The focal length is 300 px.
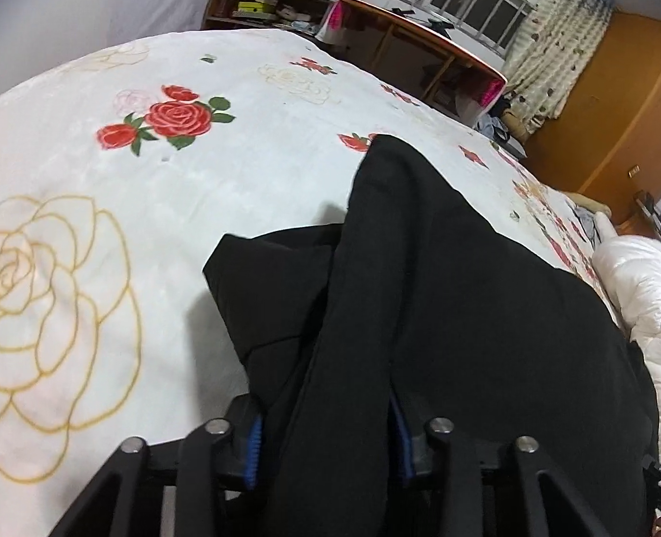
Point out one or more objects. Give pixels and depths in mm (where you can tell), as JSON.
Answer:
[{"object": "orange wardrobe", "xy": [620, 105]}, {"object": "white duvet", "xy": [643, 308]}, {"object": "wooden desk", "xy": [442, 72], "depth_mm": 1199}, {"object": "large black garment", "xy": [451, 308]}, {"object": "rose-print bedspread", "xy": [66, 178]}]

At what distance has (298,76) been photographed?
551 millimetres

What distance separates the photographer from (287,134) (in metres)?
0.348

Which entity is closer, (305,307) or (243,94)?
(305,307)

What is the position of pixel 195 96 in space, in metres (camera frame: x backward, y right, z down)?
(-0.316, -0.177, -0.232)

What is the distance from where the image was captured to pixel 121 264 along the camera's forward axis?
158mm

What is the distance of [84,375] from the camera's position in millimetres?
111

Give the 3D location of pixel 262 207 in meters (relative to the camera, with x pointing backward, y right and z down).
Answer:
(-0.241, -0.057, -0.052)

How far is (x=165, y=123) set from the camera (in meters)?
0.258

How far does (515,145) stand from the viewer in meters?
1.382

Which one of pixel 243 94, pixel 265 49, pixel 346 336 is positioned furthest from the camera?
pixel 265 49

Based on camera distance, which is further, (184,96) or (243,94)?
(243,94)

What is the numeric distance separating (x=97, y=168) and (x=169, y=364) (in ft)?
0.615

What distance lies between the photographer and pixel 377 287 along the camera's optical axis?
122 mm

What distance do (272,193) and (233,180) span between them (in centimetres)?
3.8

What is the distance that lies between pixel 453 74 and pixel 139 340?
5.930 feet

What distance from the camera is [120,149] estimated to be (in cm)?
20.9

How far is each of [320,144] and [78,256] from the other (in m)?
0.308
